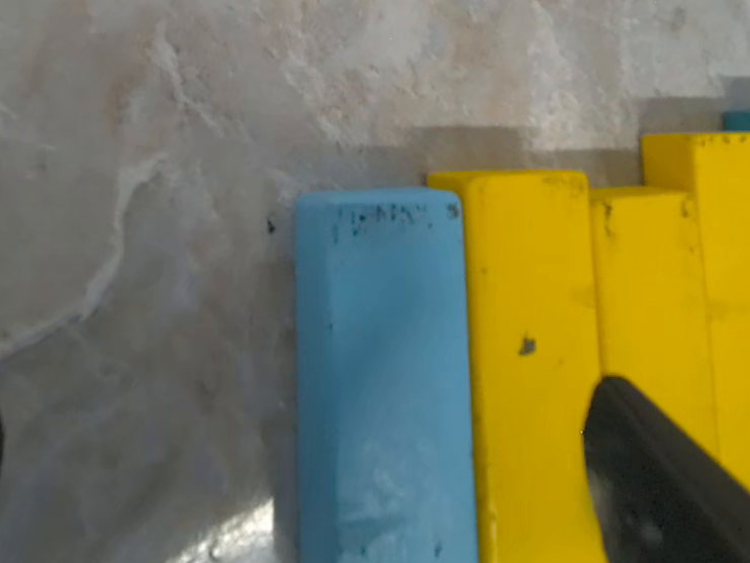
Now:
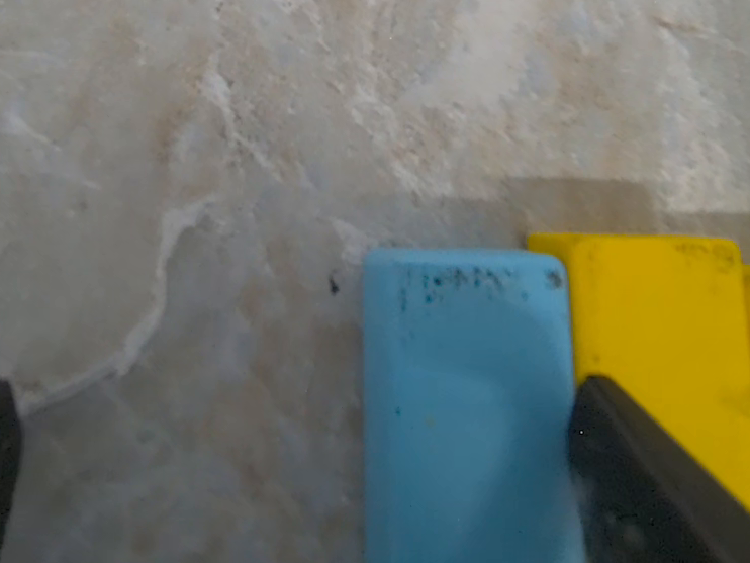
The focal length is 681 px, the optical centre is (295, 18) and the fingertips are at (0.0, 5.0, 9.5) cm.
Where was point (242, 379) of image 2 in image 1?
[194, 312]
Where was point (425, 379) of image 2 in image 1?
[352, 298]
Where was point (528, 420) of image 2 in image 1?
[432, 323]
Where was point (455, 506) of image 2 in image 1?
[376, 397]
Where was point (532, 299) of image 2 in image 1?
[436, 228]
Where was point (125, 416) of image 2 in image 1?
[90, 353]
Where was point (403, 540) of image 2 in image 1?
[333, 433]
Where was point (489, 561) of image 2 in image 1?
[402, 435]
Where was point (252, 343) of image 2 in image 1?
[201, 280]
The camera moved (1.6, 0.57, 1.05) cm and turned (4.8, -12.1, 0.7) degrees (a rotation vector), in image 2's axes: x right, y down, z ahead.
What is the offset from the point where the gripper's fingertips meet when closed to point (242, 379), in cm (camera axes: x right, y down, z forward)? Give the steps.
Same point in image 1: (194, 312)
Lens distortion: small
Corrected for the turn = (194, 312) rotated by (-4.8, 12.1, -0.7) degrees = (342, 380)
Shift in x = 342 - 242 = 100 px
Pixels from centre = 342 - 295 = 47 px
Depth = (focal length * move right - pixels from centre * move ahead) / shift = (681 * 1.6 - 47 * 1.05) / 100 = (1089.6 - 49.35) / 100 = 1040.25 / 100 = 10.4 cm
Right of the camera ~ -0.8 cm
Down from the camera ~ 5.2 cm
Offset = (right, down, depth) - fingertips = (-0.8, 5.2, 10.4) - (0.0, 5.0, 9.5) = (-0.8, 0.2, 0.9) cm
Between the fingers? maybe
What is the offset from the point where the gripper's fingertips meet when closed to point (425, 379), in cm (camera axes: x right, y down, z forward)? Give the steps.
Same point in image 1: (352, 298)
Lens distortion: small
Corrected for the turn = (352, 298) rotated by (-4.8, 12.1, -0.7) degrees = (511, 380)
Shift in x = 511 - 425 = 86 px
Pixels from centre = 511 - 295 = 216 px
Depth = (focal length * move right - pixels from centre * move ahead) / shift = (681 * 1.6 - 216 * 1.05) / 86 = (1089.6 - 226.8) / 86 = 862.8 / 86 = 10.0 cm
Right of the camera ~ 1.9 cm
Down from the camera ~ 5.0 cm
Offset = (right, down, depth) - fingertips = (1.9, 5.0, 10.0) - (0.0, 5.0, 9.5) = (1.9, 0.0, 0.5) cm
Between the fingers? yes
